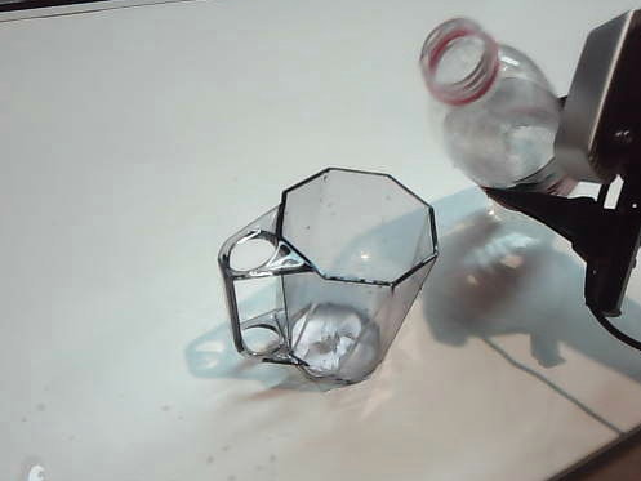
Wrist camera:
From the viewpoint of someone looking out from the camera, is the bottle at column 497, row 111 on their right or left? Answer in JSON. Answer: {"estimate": "right"}
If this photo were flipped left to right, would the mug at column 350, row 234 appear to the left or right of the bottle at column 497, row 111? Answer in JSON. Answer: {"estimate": "right"}
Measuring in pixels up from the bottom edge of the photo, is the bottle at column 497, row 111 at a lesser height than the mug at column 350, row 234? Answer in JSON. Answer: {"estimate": "no"}
